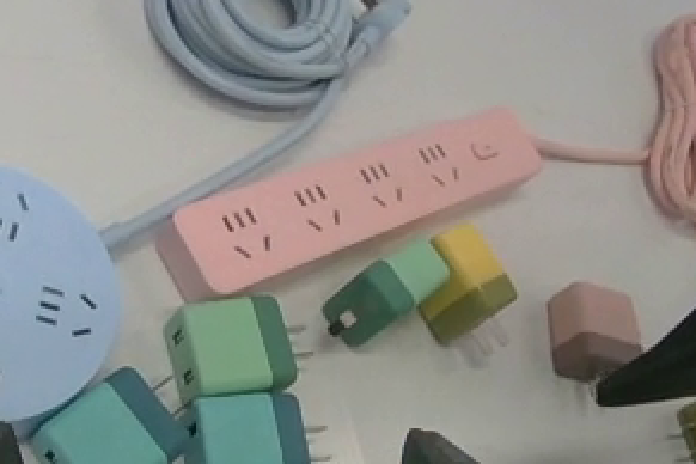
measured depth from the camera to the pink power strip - 406 mm
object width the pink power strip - 43 mm
